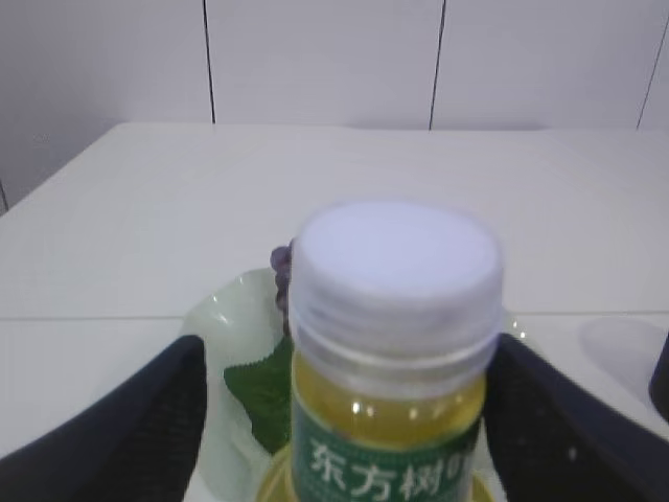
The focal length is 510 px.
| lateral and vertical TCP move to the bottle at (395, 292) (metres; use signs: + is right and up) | (+0.008, +0.033) |
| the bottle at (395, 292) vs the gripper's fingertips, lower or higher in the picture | higher |
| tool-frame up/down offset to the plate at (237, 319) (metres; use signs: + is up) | -0.101 |
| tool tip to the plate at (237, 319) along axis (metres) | 0.194 |
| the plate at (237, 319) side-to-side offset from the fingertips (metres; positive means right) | -0.067 |
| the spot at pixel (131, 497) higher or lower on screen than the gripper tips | lower |
